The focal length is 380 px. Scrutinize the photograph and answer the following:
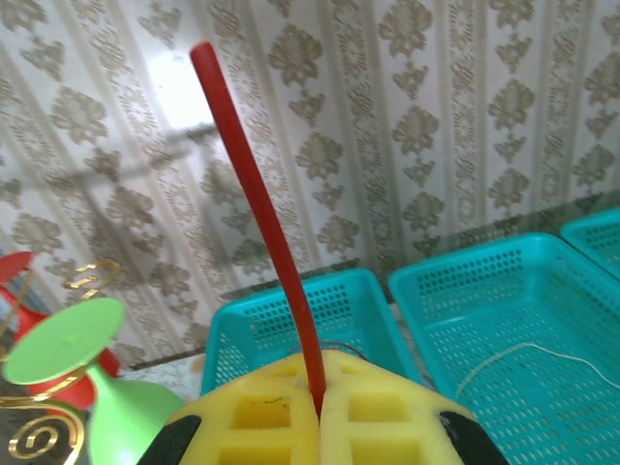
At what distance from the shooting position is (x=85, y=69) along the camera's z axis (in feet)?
1.465

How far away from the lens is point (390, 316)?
1.665ft

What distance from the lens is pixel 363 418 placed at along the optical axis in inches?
2.86

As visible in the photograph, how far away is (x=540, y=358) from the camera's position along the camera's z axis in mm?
514

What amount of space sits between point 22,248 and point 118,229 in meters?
0.144

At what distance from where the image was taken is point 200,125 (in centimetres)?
49.6

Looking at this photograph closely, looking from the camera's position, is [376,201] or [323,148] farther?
[376,201]

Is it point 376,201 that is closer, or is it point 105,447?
point 105,447

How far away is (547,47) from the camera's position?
499 mm

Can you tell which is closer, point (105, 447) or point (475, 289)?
point (105, 447)

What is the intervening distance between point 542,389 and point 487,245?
20.8cm

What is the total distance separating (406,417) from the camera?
0.065m

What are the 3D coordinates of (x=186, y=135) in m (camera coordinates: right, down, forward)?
(-0.169, -0.130, 0.501)

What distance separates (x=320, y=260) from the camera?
0.628 meters

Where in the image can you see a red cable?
(260, 208)

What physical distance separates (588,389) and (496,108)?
1.273 ft

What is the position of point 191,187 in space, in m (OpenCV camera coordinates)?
(-0.174, -0.065, 0.538)

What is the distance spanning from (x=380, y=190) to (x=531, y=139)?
239 mm
